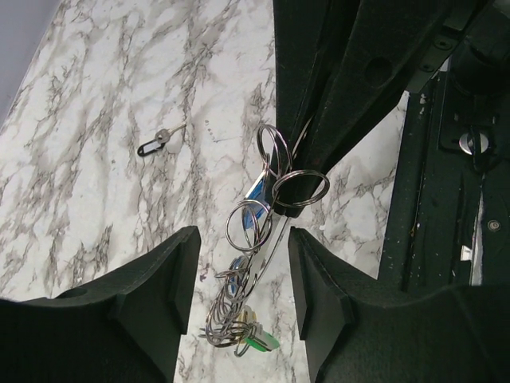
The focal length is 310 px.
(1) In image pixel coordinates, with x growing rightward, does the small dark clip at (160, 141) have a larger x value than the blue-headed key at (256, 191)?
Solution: no
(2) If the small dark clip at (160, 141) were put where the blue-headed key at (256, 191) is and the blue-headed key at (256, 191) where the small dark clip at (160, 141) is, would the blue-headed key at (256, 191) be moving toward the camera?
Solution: no
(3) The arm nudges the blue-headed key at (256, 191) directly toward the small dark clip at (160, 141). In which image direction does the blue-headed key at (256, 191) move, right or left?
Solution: left
